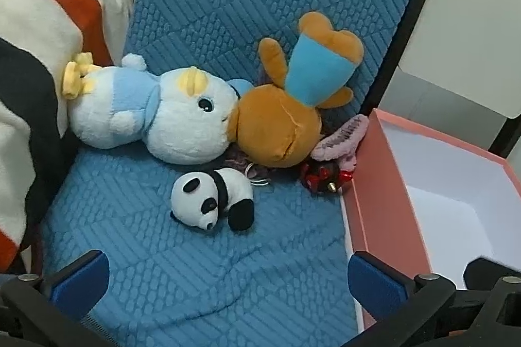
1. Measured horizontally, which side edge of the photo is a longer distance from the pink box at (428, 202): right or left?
left
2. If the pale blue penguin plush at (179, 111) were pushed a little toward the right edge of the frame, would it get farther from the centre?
no
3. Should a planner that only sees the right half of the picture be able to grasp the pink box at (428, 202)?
yes
